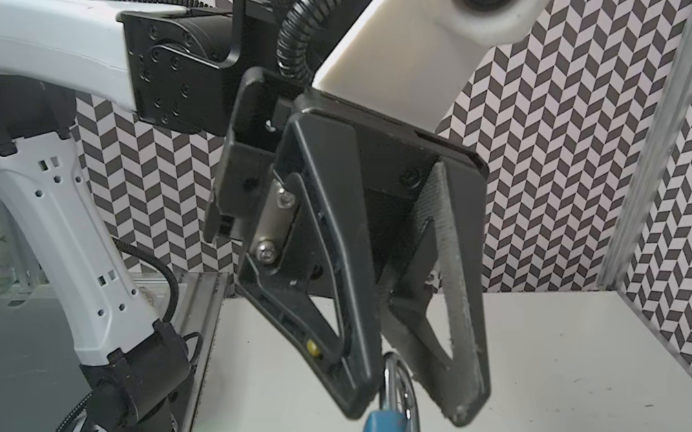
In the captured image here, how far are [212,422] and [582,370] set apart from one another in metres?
0.515

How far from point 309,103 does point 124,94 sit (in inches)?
6.93

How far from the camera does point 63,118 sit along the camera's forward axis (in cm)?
39.0

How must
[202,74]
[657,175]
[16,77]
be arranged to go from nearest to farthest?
[202,74]
[16,77]
[657,175]

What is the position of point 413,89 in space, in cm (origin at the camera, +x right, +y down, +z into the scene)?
(2.5, -4.2, 16.4)

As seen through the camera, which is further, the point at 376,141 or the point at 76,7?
the point at 76,7

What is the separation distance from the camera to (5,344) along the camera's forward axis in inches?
25.24

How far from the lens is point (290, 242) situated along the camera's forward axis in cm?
16.4

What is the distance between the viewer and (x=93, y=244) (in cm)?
41.7

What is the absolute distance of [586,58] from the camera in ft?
2.243

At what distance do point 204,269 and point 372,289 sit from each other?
73.2cm

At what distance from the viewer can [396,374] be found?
0.116m

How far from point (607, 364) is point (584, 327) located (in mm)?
79

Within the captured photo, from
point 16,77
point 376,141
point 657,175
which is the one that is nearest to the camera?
point 376,141

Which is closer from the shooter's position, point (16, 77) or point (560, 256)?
point (16, 77)

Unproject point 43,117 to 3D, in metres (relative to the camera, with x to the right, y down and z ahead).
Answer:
(-0.235, -0.072, 0.377)

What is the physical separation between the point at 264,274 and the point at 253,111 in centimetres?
5.3

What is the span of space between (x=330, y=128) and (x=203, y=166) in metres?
0.620

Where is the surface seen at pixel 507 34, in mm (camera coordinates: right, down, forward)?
(47, -49, 129)

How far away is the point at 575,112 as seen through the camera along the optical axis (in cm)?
72.4

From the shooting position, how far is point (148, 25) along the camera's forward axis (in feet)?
0.833

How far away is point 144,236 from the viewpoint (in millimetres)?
769

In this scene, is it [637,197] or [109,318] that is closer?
[109,318]
